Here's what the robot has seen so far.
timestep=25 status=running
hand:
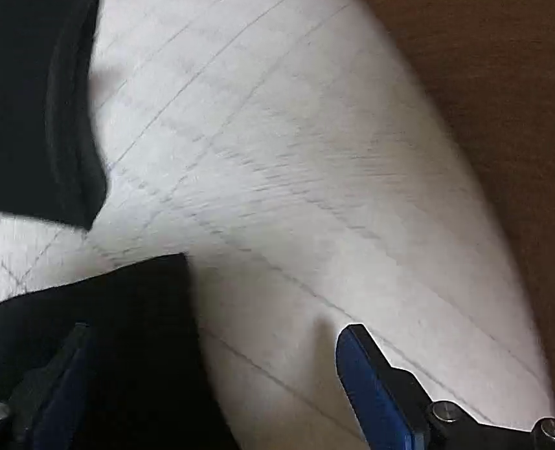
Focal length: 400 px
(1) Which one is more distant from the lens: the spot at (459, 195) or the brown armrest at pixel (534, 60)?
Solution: Farther: the spot at (459, 195)
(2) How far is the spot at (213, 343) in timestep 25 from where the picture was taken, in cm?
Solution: About 15.6 cm.
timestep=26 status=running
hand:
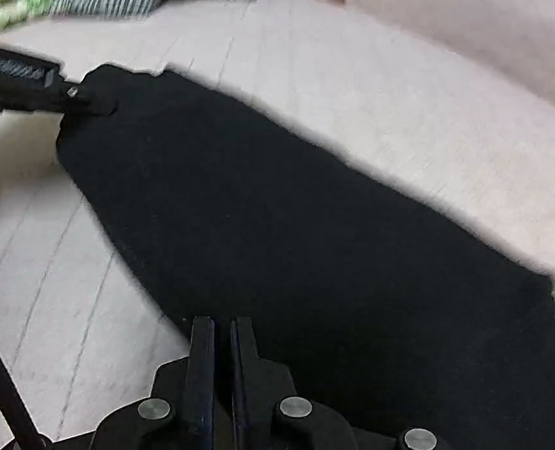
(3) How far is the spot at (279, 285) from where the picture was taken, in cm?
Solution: The spot at (279, 285) sits about 16.8 cm away.
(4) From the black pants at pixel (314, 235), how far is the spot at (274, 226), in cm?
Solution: Roughly 2.0 cm in a straight line.
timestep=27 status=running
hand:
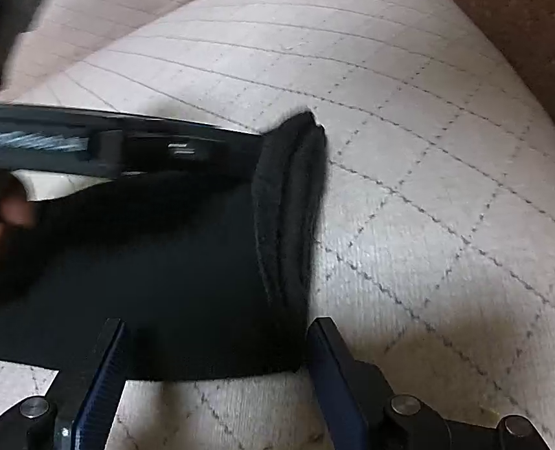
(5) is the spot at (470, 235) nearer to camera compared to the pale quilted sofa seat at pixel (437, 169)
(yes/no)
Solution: yes
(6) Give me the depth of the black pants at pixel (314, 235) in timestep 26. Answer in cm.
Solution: The camera is 18.9 cm from the black pants at pixel (314, 235) in timestep 26.
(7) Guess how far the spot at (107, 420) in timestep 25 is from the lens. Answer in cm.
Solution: The depth is 13.3 cm.
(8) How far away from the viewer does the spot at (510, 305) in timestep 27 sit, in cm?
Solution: 11.3 cm, roughly.
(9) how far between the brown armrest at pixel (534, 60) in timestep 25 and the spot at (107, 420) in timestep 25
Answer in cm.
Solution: I'd say 24.8 cm.
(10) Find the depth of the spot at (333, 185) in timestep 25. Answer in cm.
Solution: The spot at (333, 185) in timestep 25 sits about 19.8 cm away.
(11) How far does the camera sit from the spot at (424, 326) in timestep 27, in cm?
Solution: 12.0 cm, roughly.
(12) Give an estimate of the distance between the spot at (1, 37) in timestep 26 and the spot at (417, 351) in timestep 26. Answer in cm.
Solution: 65.5 cm
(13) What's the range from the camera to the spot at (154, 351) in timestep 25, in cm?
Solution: I'd say 15.0 cm.
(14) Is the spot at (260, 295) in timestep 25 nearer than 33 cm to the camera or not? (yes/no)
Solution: yes
